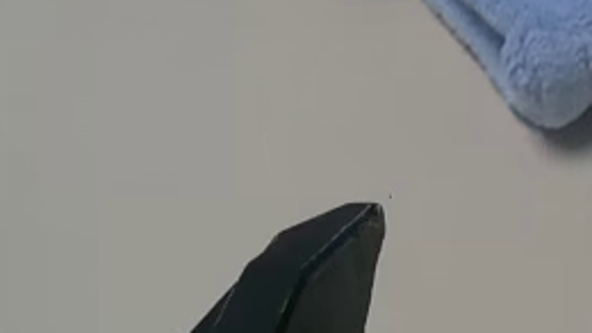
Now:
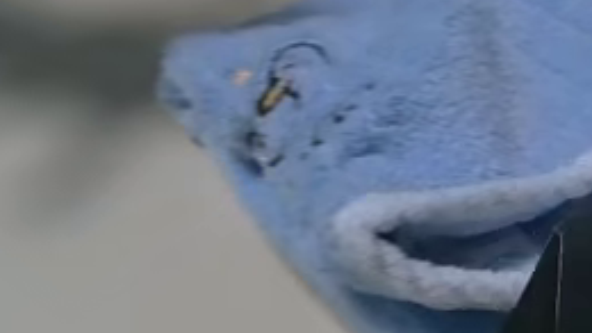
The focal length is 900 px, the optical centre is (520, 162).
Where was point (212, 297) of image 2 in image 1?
out of view
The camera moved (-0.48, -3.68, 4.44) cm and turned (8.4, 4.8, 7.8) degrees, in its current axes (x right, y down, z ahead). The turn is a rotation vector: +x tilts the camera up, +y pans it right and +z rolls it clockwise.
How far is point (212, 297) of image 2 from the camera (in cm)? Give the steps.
In image 1: out of view, so can't triangulate
Estimated depth ≈ 23.2 cm
